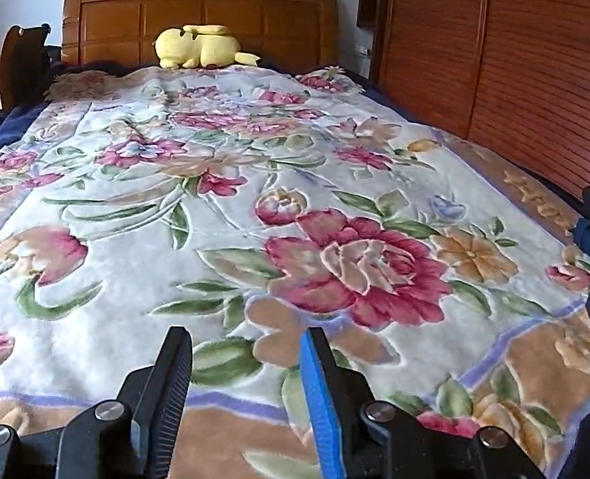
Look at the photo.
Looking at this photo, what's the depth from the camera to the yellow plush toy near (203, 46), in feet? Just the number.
5.0
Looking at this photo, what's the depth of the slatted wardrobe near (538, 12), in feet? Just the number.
2.7
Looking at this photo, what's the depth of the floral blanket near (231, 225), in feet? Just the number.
1.9
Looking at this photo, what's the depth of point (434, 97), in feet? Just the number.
4.5
